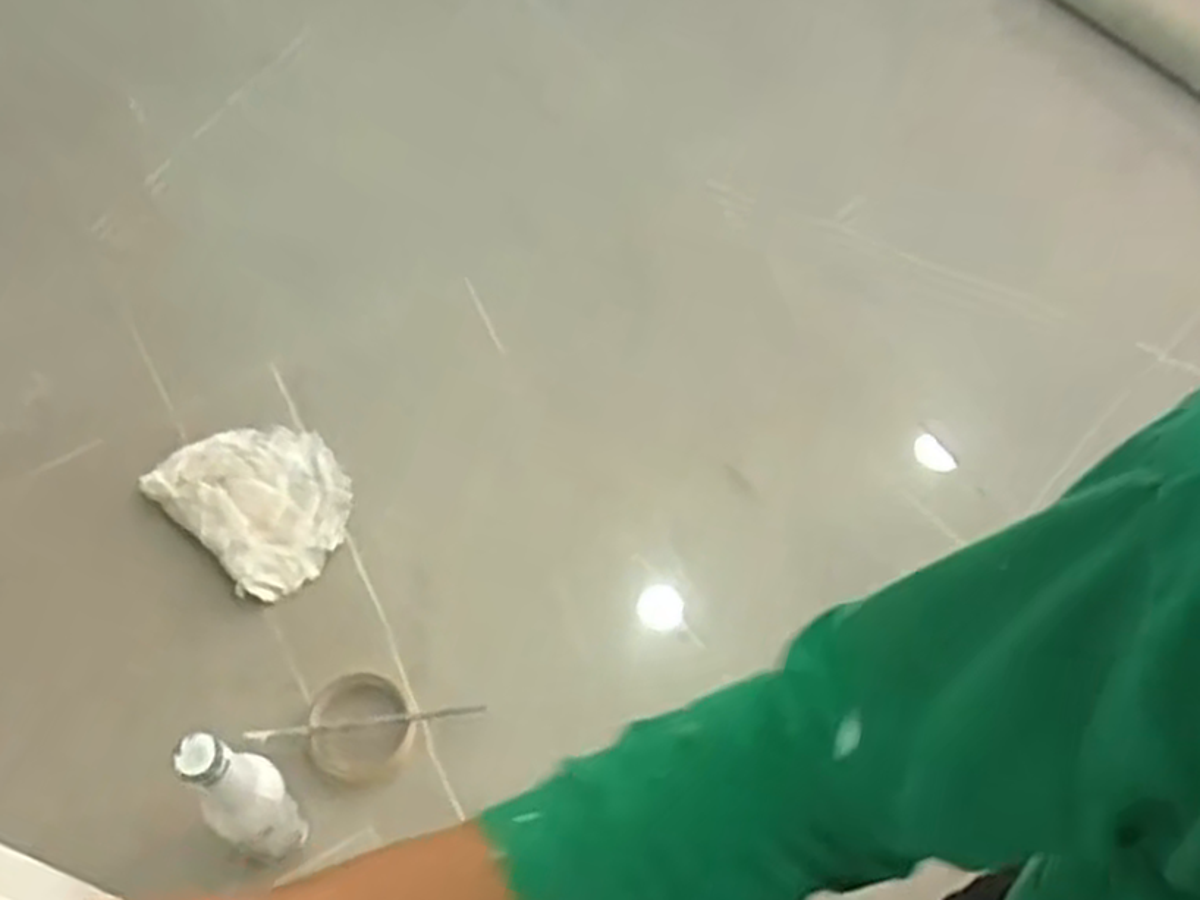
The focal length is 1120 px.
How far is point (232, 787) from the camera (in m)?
0.75
